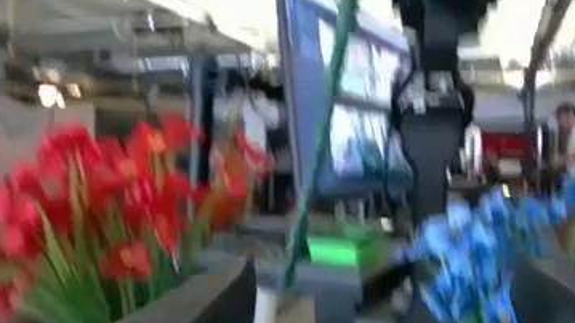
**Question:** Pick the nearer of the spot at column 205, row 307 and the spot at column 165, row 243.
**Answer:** The spot at column 205, row 307

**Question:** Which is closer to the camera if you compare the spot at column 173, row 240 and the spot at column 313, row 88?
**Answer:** The spot at column 173, row 240

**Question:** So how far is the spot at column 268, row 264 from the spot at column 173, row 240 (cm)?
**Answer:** ~56.3 cm

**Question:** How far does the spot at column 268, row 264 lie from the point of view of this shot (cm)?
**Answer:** ~92.3 cm

